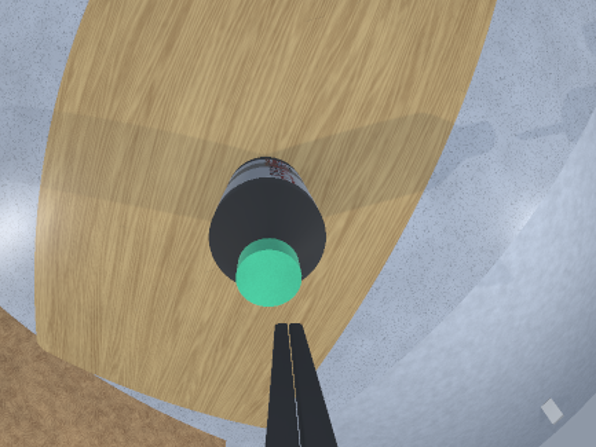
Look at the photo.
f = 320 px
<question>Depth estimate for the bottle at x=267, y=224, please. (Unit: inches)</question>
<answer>Depth: 6.2in.</answer>
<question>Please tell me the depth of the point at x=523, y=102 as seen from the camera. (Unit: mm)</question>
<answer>Depth: 274mm.</answer>
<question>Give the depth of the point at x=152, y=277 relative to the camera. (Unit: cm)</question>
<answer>29.7cm or so.</answer>
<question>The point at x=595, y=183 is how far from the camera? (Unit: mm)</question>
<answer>Roughly 1218mm from the viewpoint.</answer>
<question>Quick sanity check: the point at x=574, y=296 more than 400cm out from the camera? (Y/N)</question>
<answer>N</answer>
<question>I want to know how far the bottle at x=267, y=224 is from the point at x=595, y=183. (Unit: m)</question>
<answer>~1.999m</answer>
